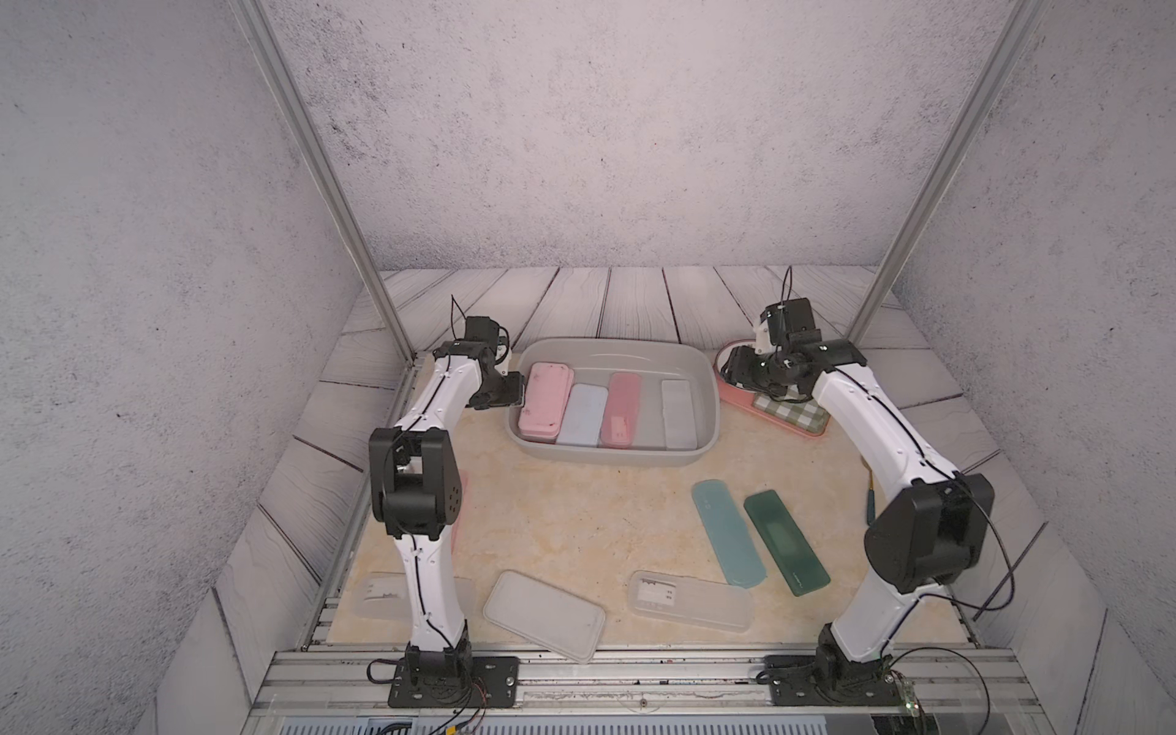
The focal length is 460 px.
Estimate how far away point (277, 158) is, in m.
0.784
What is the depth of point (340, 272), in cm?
96.7
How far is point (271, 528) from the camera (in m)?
0.756
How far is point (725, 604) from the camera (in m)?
0.814
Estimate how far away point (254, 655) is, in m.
0.730
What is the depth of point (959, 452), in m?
0.878
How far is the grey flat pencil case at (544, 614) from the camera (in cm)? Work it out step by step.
True span ≈ 20.9 cm
Edges: (489, 590), (600, 637)
Span in the image = √((600 − 489)² + (637 − 590)²) = 121 px
Depth = focal length × true span / span in the image = 460 × 20.9 / 121 = 79.5 cm
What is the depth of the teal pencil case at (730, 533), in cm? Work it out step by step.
True span ≈ 21.9 cm
Edges: (709, 479), (750, 587)
Span in the image = √((750 − 709)² + (587 − 479)²) = 116 px
Depth = focal length × true span / span in the image = 460 × 21.9 / 116 = 86.8 cm
